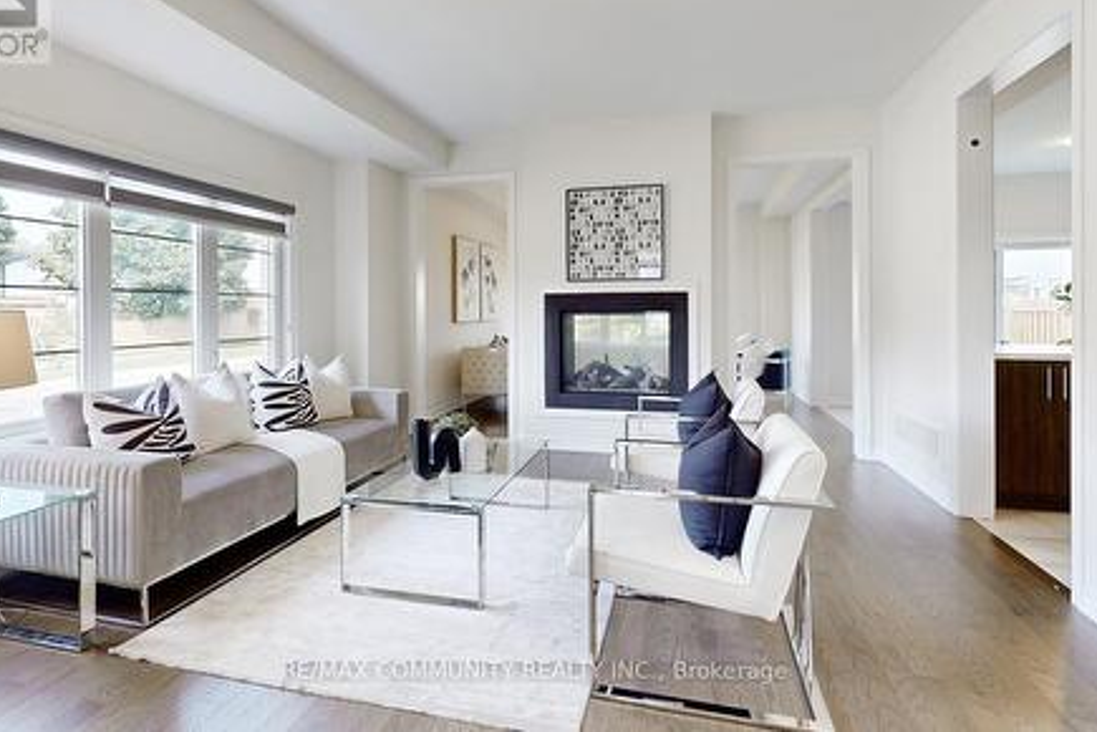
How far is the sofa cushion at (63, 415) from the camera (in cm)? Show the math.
Opposite edges: (68, 391), (68, 447)
True size ≈ 24.0 cm
Apparent size = 447 - 391 = 56 px
Focal length ≈ 610 px
Depth = focal length · true size / apparent size = 610 · 24.0 / 56 = 261.4 cm
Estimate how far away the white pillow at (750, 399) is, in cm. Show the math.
Opposite edges: (748, 380), (748, 423)
True size ≈ 20.1 cm
Apparent size = 423 - 380 = 43 px
Depth = focal length · true size / apparent size = 610 · 20.1 / 43 = 285.1 cm
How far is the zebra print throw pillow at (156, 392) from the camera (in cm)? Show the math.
Opposite edges: (133, 403), (179, 402)
True size ≈ 22.8 cm
Apparent size = √((179 - 133)² + (403 - 402)²) = 46 px
Depth = focal length · true size / apparent size = 610 · 22.8 / 46 = 302.3 cm
